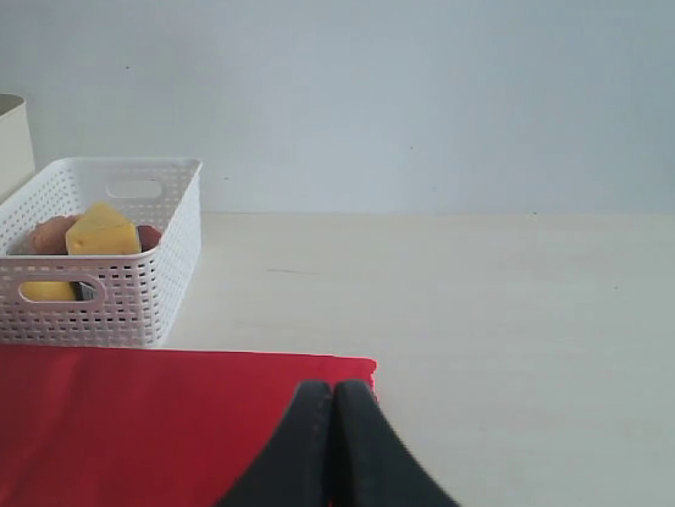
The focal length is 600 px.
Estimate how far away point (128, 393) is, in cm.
40.6
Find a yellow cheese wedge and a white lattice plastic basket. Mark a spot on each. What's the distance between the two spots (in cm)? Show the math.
Yellow cheese wedge: pixel (101, 231), depth: about 46.6 cm
White lattice plastic basket: pixel (131, 310), depth: about 44.5 cm
Difference in the image plane: about 6.6 cm
Depth difference = 46.6 - 44.5 = 2.1 cm
Straight-line distance = sqrt(difference in the image plane^2 + depth difference^2) = sqrt(6.6^2 + 2.1^2) = 6.9 cm
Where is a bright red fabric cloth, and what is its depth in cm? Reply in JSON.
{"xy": [84, 455], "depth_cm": 36.5}
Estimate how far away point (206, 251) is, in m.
0.620
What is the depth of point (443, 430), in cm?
39.7
